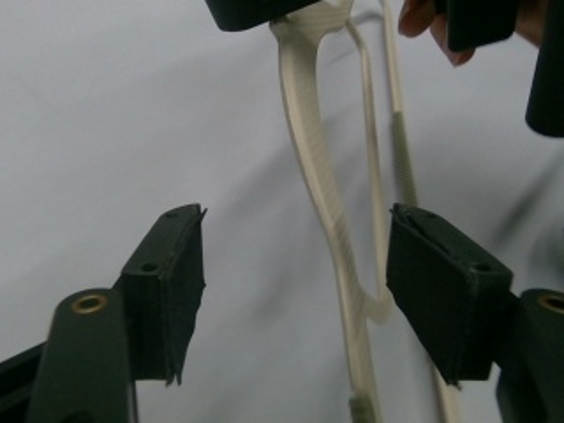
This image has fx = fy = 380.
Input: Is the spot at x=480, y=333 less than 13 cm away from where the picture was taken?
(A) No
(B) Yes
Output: (B)
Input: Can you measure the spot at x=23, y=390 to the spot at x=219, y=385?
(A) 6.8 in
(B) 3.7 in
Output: (B)
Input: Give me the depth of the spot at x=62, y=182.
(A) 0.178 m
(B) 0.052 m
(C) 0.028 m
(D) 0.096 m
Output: (A)
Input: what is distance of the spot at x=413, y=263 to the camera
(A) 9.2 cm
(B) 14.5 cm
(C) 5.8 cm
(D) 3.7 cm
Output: (A)
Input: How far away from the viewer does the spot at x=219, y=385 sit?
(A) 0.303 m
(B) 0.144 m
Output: (B)
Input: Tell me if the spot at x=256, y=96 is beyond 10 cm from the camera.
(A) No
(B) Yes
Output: (B)
